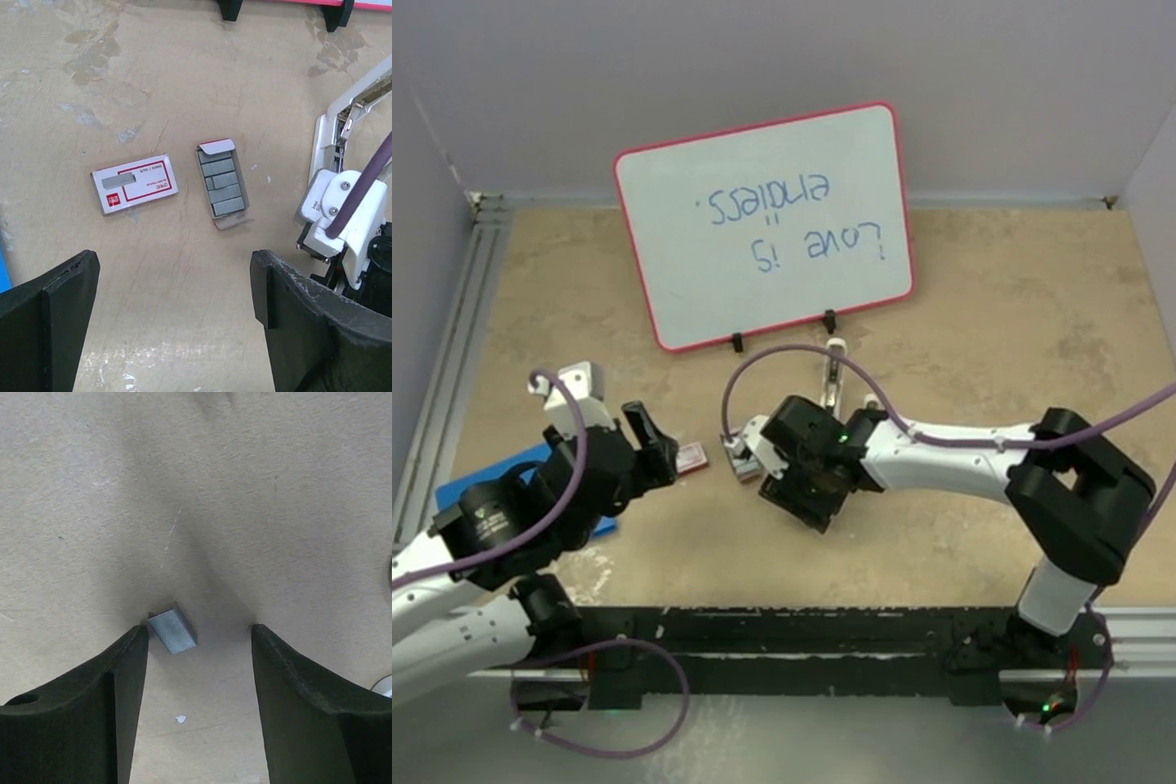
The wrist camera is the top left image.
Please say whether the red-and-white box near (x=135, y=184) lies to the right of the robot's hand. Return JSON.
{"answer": false}
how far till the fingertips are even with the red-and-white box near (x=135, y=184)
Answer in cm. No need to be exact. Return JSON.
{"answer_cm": 13}
